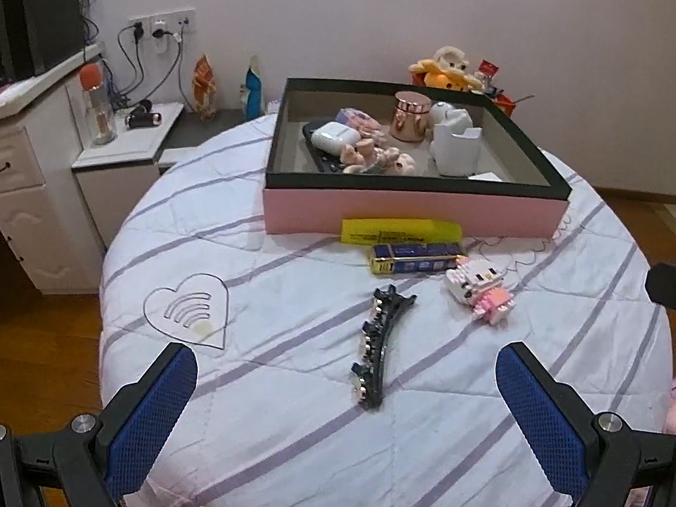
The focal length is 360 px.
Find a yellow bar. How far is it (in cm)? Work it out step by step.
Pixel: (400, 229)
Edge pixels: (340, 232), (462, 232)
Apparent size = 462 - 340 = 122 px
True size ~ 10.6 cm
Distance = focal length * true size / apparent size = 360 * 10.6 / 122 = 31.3 cm
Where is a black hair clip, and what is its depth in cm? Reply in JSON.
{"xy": [379, 344], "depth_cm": 22.2}
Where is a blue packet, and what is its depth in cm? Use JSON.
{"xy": [415, 257], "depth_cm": 27.8}
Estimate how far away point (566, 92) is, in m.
1.32
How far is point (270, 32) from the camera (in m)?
1.07
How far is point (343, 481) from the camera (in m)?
0.16
